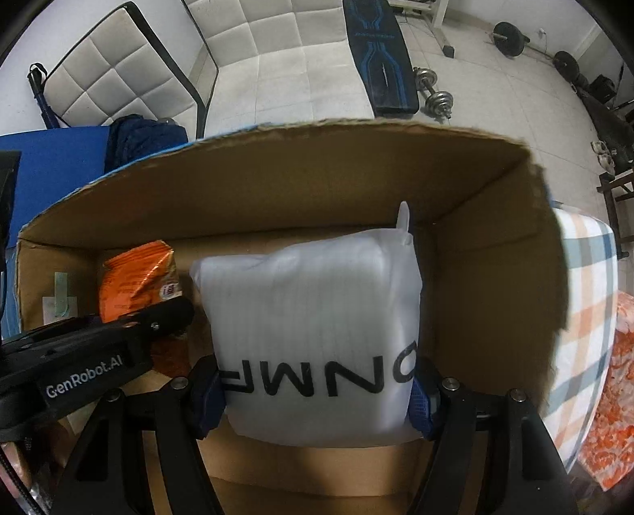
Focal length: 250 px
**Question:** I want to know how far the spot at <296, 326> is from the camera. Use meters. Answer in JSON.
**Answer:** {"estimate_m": 0.081}

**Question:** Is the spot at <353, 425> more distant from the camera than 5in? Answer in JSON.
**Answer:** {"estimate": false}

